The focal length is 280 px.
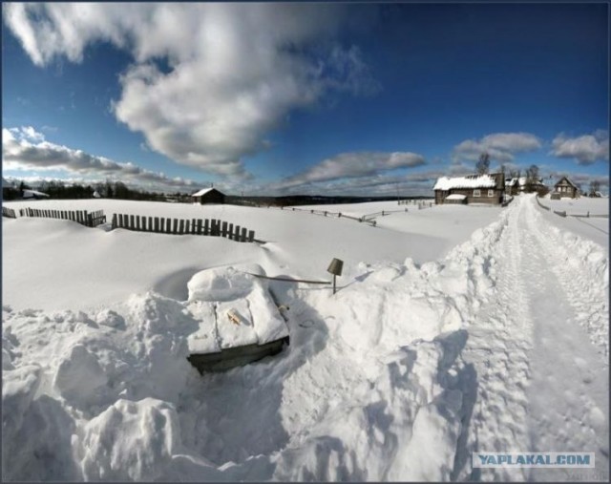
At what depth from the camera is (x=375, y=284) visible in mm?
7355

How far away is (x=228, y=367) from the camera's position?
225 inches

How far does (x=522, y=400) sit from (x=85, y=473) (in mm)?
4873

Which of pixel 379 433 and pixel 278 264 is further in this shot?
pixel 278 264

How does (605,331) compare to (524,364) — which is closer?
(524,364)

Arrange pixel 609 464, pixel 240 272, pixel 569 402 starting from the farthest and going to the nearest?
pixel 240 272
pixel 569 402
pixel 609 464

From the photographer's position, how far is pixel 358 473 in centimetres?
264

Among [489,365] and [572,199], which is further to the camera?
[572,199]

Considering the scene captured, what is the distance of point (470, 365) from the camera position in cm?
393

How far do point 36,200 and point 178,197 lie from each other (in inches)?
824

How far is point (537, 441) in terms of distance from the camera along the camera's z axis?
2777mm

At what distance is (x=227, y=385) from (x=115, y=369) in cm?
196

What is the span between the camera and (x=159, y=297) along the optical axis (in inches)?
244

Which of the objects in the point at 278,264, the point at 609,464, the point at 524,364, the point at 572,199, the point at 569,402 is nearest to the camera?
the point at 609,464

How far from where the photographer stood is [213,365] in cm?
560

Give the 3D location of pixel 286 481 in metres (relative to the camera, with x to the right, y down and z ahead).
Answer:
(-0.17, 2.14, 2.53)

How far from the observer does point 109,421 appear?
128 inches

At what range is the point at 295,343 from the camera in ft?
21.0

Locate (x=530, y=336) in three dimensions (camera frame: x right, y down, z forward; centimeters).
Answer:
(360, 151, 455)

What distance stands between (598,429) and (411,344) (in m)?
2.20

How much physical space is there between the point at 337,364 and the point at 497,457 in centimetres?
340

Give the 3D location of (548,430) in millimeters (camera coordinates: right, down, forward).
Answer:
(2450, 1897, 2863)

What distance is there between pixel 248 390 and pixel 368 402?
9.41 feet
